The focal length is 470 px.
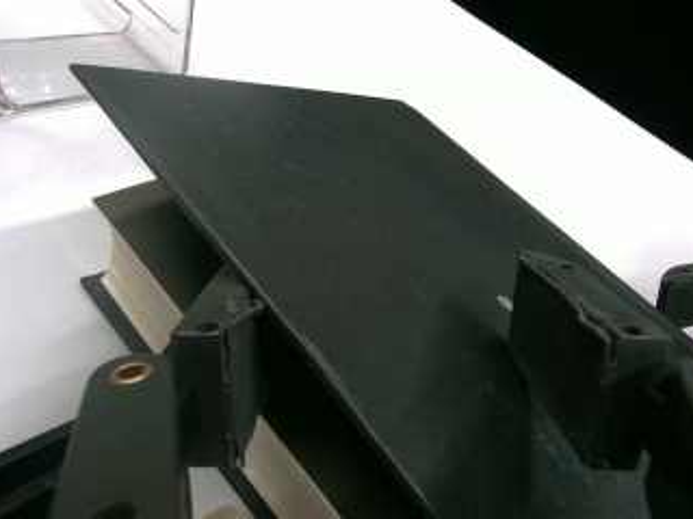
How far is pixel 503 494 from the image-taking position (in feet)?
0.252

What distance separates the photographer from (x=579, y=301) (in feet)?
0.270

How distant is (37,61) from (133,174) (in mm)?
78

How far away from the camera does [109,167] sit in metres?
0.206

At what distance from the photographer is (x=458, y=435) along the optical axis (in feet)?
0.275

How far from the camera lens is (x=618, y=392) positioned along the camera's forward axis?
7.0 centimetres

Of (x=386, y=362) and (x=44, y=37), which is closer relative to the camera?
(x=386, y=362)

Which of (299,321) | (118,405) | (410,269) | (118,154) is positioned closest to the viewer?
(118,405)

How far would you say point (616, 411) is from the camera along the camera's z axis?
2.76 inches

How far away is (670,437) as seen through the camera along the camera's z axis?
6.3 cm

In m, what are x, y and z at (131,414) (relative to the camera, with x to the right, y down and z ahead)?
(-0.028, 0.020, 0.061)

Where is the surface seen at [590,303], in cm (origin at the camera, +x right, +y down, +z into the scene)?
(4.2, 0.8, 8.1)

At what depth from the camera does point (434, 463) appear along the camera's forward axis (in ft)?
0.255

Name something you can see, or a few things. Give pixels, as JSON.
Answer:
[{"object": "cream page block", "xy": [133, 286]}]

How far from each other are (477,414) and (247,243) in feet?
0.189

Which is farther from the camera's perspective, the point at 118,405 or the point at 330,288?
the point at 330,288
